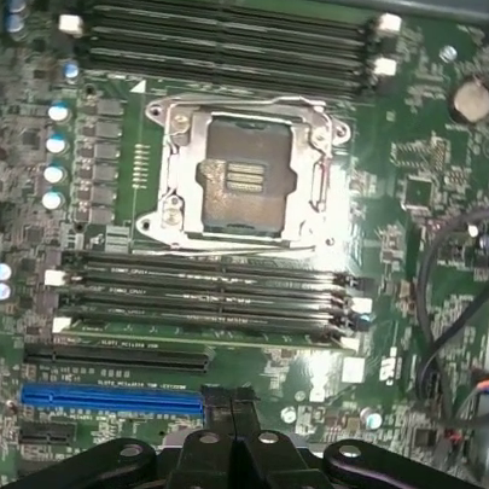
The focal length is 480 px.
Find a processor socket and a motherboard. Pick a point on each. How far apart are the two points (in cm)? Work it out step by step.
Processor socket: at (243, 180), depth ≈ 23.7 cm
Motherboard: at (205, 178), depth ≈ 23.5 cm
Gap across the image ≈ 1.9 cm
Depth gap = 23.7 − 23.5 = 0.2 cm
Distance = √(gap across the image² + depth gap²) = √(1.9² + 0.2²) = 1.9 cm
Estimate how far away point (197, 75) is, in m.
0.230
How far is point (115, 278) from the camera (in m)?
0.234
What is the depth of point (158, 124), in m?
0.233
